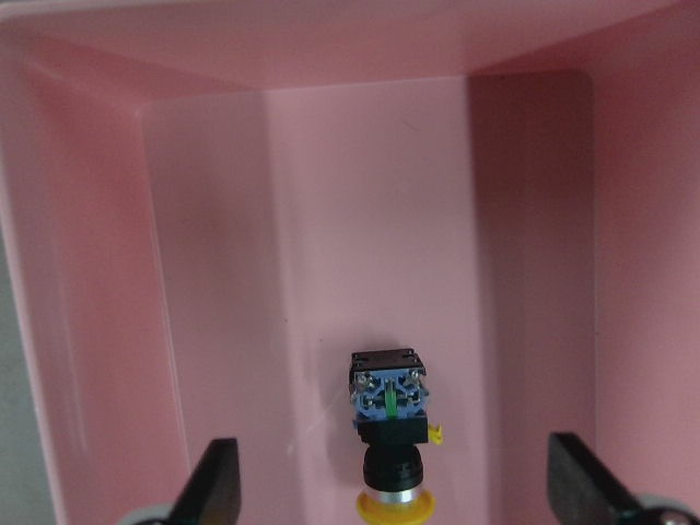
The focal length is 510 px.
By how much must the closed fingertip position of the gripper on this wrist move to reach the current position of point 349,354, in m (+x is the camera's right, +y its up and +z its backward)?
(-0.013, 0.012, -0.097)

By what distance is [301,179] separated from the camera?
9.59 inches

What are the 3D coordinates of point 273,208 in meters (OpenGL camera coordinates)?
(-0.037, 0.027, -0.245)

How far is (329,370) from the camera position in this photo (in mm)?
258

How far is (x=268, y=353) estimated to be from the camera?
25.5 centimetres

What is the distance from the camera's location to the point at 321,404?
26.0 cm

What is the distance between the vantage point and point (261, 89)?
0.774ft

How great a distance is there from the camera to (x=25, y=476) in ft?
0.859

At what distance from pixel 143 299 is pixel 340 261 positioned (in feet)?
0.302

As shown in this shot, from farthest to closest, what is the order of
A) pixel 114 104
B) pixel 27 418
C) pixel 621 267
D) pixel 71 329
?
pixel 27 418 > pixel 621 267 > pixel 114 104 > pixel 71 329

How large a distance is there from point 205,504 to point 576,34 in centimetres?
20.5

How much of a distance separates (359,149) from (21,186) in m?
0.142

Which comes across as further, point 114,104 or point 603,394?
point 603,394

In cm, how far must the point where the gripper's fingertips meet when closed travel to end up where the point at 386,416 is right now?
7.3

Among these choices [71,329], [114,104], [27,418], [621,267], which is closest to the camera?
[71,329]

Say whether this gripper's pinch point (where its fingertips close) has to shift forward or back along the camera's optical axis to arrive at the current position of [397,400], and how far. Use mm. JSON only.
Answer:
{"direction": "forward", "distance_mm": 73}

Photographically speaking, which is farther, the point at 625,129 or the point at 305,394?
the point at 305,394

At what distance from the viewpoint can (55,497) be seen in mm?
159

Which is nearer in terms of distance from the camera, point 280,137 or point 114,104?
point 114,104

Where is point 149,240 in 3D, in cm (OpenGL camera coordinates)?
(-9.5, 1.2, -24.0)

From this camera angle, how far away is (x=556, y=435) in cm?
14.2

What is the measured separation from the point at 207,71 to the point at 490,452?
229 millimetres

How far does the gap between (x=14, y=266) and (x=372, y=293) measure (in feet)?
0.499

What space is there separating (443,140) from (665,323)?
0.412 feet

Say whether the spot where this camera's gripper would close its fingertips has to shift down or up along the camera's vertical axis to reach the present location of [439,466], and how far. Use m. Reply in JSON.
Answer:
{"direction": "down", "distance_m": 0.049}

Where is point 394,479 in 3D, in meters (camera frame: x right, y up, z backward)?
(0.020, -0.100, -0.235)

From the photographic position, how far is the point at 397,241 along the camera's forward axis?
250 mm
